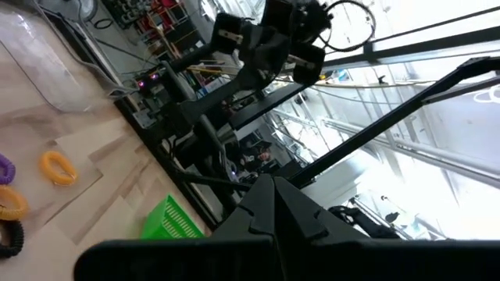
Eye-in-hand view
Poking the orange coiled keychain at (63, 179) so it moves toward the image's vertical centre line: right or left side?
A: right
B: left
B
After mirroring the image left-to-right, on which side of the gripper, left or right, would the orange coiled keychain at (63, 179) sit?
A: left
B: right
B
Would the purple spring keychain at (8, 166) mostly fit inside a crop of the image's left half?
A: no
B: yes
B
